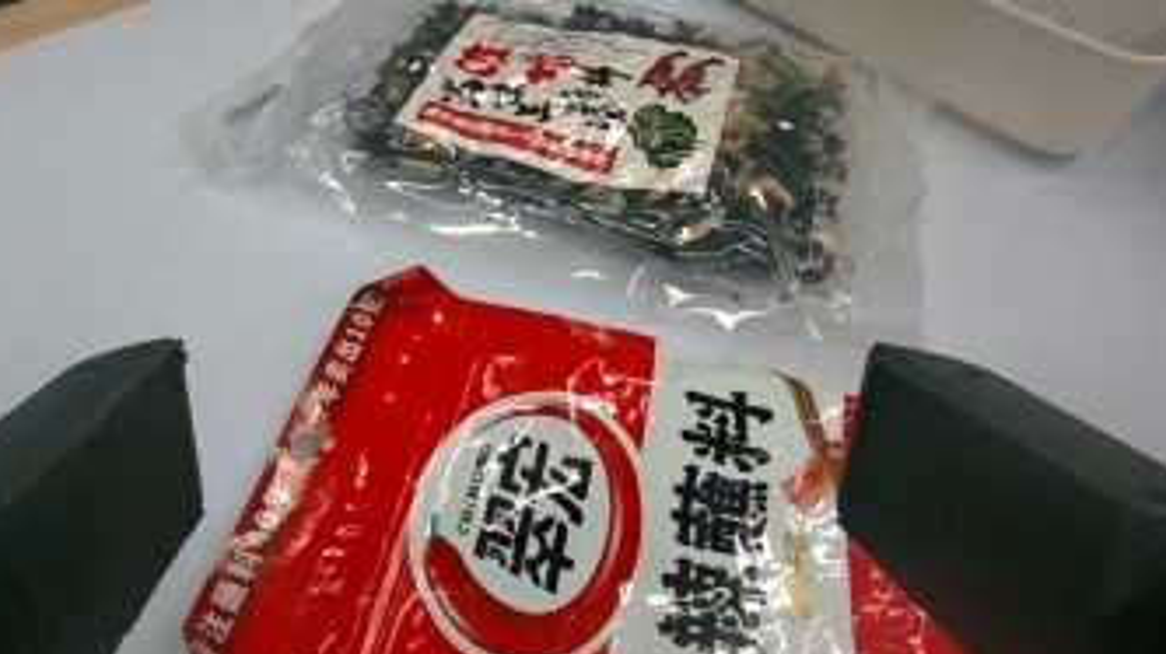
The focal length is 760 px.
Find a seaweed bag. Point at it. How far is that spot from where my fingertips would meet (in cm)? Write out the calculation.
Where the fingertips would meet: pixel (505, 387), depth ~ 10.8 cm
Seaweed bag: pixel (660, 138), depth ~ 28.5 cm
Forward = object depth - fingertip depth = 28.5 - 10.8 = 17.7 cm
Right of the fingertips ~ 6.6 cm
Down from the fingertips ~ -10.2 cm
Straight-line distance = sqrt(forward**2 + right**2 + down**2) = sqrt(17.7**2 + 6.6**2 + (-10.2)**2) = 21.5 cm
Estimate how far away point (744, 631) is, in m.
0.19
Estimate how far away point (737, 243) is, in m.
0.26
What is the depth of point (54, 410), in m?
0.08
